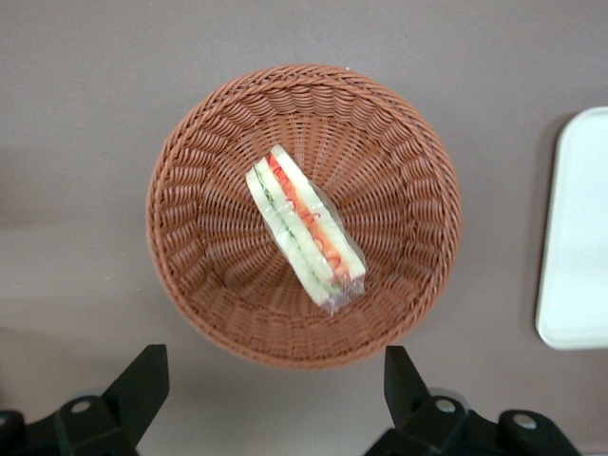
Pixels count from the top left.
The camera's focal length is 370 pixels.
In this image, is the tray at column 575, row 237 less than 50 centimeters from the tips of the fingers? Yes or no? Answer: Yes
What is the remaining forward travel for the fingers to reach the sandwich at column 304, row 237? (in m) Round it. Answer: 0.13 meters forward.
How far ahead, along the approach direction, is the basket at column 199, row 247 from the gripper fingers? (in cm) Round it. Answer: I'd say 23 centimeters.
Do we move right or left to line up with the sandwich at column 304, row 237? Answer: For the sandwich at column 304, row 237, it's right.
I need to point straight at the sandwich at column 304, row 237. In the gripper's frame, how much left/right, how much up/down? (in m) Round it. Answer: It's 0.01 meters right and 0.03 meters up in the gripper's frame.
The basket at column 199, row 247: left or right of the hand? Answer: Left for the basket at column 199, row 247.
